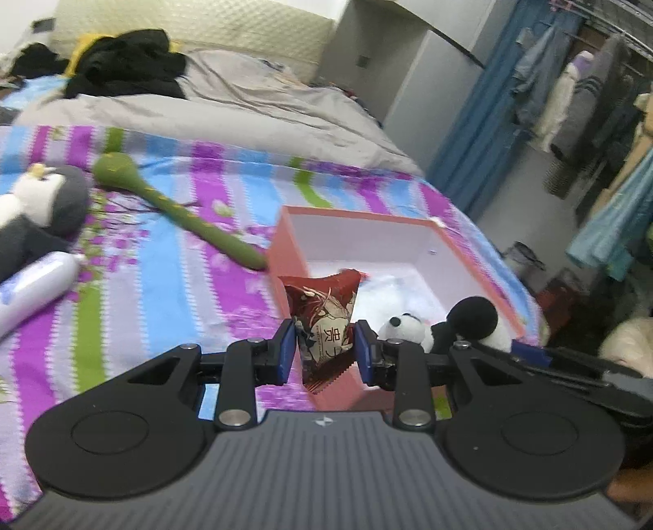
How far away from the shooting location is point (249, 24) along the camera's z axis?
1.454m

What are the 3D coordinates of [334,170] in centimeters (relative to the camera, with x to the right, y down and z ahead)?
(2.5, -24.9, 85.6)

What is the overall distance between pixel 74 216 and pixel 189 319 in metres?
0.269

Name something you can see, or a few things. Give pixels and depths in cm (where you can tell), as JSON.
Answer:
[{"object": "dark red snack packet", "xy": [325, 318], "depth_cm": 14.5}, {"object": "panda", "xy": [445, 326], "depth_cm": 19.1}, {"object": "white bottle", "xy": [29, 285]}, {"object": "blue curtain", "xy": [490, 114], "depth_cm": 204.2}, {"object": "orange box", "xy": [286, 261], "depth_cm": 43.5}, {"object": "long green soft stick", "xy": [180, 212], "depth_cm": 51.0}]

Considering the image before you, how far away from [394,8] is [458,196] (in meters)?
1.571

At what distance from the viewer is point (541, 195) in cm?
187.4

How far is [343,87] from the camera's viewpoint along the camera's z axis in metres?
2.045

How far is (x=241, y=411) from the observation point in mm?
60

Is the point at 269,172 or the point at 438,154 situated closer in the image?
the point at 269,172

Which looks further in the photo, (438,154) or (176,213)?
(438,154)

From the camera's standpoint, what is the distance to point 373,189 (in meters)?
0.885

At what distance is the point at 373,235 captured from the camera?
0.583 metres

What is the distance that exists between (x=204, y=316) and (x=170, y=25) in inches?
72.54

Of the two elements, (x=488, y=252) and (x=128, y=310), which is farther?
(x=488, y=252)

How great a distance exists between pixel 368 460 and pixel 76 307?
46.1 cm

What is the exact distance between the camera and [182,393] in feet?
0.221

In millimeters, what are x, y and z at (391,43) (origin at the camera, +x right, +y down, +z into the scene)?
(478, -1573, 1807)

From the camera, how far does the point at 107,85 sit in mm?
683
